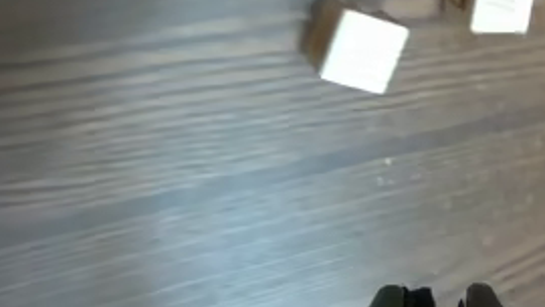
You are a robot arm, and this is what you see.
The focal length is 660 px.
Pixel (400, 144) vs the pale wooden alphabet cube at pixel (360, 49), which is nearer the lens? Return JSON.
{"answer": "pale wooden alphabet cube at pixel (360, 49)"}
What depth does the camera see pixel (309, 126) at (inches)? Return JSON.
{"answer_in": 12.0}
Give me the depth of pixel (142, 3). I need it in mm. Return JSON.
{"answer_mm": 265}
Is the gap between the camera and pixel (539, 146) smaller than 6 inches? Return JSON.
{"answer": false}
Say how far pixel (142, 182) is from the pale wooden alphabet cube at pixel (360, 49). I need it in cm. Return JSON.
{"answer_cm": 11.0}
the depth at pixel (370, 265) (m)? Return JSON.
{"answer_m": 0.352}
